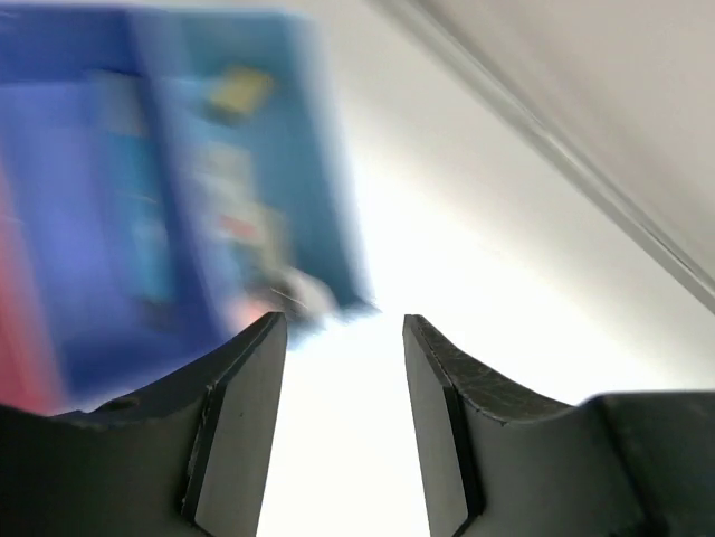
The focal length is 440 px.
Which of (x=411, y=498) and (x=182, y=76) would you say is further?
(x=411, y=498)

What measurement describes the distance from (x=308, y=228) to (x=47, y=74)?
15.9 cm

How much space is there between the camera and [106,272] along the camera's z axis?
0.240 metres

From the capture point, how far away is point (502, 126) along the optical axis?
1.264ft

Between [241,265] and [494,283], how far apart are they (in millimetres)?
210

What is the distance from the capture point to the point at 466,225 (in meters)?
0.359

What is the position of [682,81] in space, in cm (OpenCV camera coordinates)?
(24.5, -14.7, 32.9)

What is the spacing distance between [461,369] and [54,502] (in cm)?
7.2

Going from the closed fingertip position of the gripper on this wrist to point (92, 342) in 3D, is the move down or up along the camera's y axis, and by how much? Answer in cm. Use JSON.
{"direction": "down", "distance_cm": 2.1}

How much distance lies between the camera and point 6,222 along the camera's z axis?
0.726 feet

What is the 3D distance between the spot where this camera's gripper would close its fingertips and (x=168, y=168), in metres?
0.138

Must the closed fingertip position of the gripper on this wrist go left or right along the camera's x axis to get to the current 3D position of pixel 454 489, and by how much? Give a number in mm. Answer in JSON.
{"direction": "right", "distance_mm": 21}

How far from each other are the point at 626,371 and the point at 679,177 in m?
0.198

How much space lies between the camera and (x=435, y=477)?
89mm

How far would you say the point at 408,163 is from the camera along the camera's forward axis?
0.338 meters

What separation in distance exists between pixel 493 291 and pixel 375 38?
0.221 metres

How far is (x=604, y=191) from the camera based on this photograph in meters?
0.446

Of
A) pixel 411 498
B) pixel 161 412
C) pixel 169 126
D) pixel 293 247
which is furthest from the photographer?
pixel 411 498

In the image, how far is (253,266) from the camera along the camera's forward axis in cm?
27.1

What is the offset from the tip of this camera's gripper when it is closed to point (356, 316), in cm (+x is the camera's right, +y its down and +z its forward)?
(0.4, 0.5, 7.6)

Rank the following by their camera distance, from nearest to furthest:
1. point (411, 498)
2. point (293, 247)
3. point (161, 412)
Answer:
point (161, 412) → point (293, 247) → point (411, 498)

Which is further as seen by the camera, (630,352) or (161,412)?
(630,352)

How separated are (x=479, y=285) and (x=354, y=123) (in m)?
0.163

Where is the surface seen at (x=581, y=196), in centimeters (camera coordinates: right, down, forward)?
(21.7, -7.7, 42.7)

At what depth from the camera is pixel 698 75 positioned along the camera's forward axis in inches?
12.61

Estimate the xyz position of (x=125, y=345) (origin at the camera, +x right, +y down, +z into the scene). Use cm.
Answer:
(-13.1, 3.9, 24.2)

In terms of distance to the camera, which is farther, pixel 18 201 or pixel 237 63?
pixel 237 63
